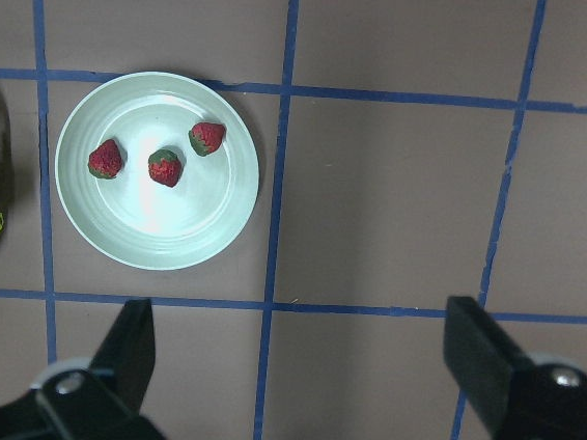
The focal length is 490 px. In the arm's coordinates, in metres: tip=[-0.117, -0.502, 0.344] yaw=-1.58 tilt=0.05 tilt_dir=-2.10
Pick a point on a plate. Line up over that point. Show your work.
Plate: pixel (147, 224)
Spot straight below the gripper: (267, 150)
Error right in the picture ≈ -0.123 m
Error up in the picture ≈ -0.071 m
Picture right, in the arm's axes = (cos(yaw), sin(yaw)) = (cos(-1.58), sin(-1.58)) = (-0.009, -1.000)
Picture up, in the arm's axes = (-sin(yaw), cos(yaw)) = (1.000, -0.009)
Move = error right × picture right + error up × picture up = -0.123 × (-0.009, -1.000) + (-0.071) × (1.000, -0.009) = (-0.070, 0.124) m
Target = tip + move = (-0.117, -0.502) + (-0.070, 0.124) = (-0.187, -0.378) m
Length of the move = √((-0.070)² + 0.124²) = 0.142 m
Lined up before the move (within 0.02 m)? 0.142 ≥ 0.02, so no
